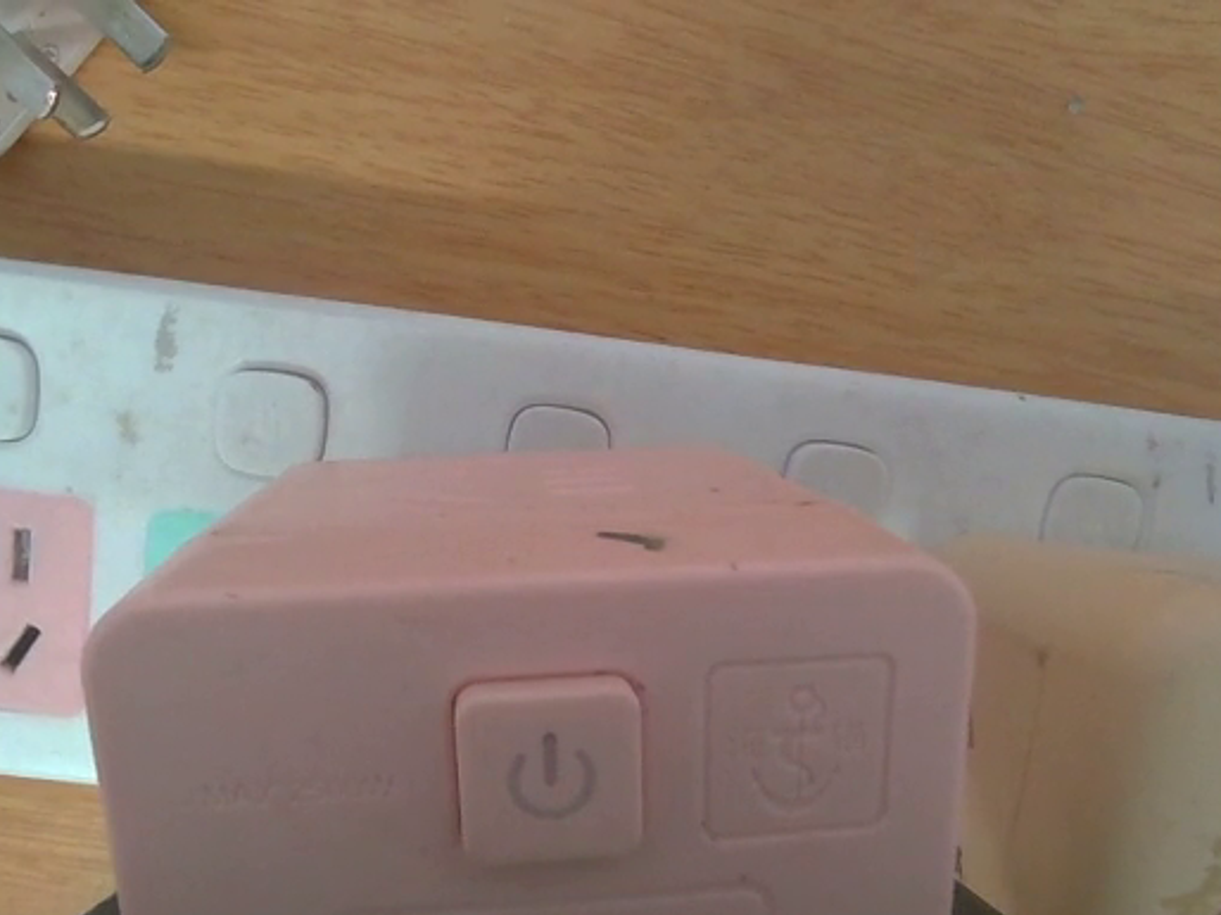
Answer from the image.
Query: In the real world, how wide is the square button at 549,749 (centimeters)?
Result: 1.2 centimeters
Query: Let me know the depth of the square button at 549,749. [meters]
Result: 0.061 meters
